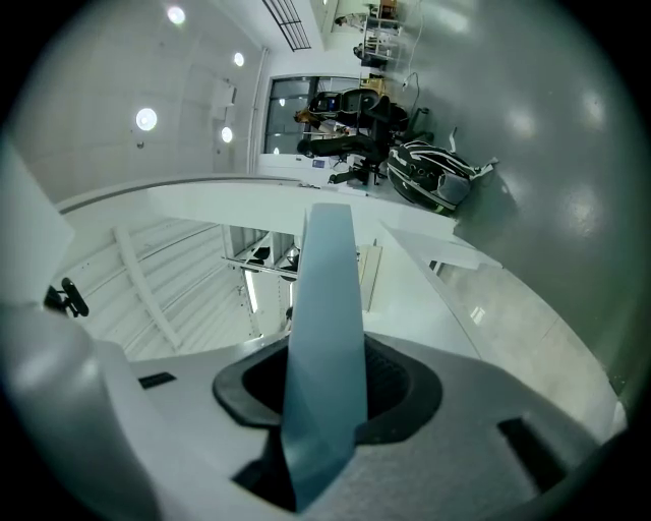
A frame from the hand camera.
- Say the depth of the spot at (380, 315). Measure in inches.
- 14.6 inches
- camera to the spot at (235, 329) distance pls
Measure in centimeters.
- 306.0 centimeters
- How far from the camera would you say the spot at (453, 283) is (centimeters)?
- 91.5 centimeters
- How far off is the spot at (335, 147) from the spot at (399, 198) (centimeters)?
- 105.0 centimeters
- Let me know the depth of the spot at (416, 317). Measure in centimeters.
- 20.6 centimeters
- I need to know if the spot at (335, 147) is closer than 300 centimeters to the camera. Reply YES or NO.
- YES
